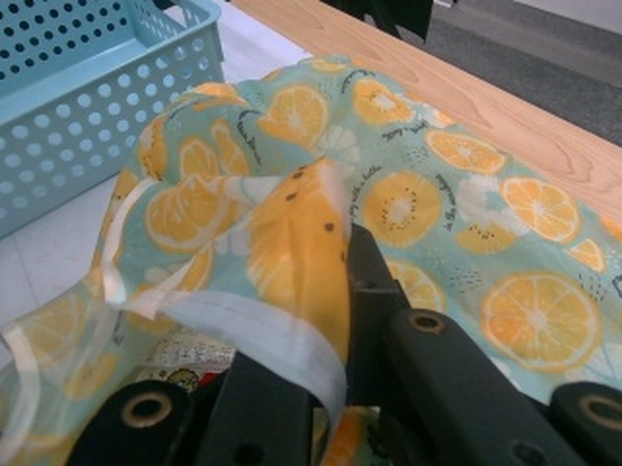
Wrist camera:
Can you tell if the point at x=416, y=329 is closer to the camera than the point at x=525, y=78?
Yes.
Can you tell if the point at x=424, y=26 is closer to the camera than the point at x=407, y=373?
No.
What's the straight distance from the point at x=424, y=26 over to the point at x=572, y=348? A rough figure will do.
~51 inches.
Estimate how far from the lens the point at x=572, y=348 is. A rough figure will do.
~9 inches.
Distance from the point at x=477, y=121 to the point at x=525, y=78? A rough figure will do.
~48 inches.
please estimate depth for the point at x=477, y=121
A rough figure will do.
~14 inches.
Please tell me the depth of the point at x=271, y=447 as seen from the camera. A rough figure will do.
~2 inches.
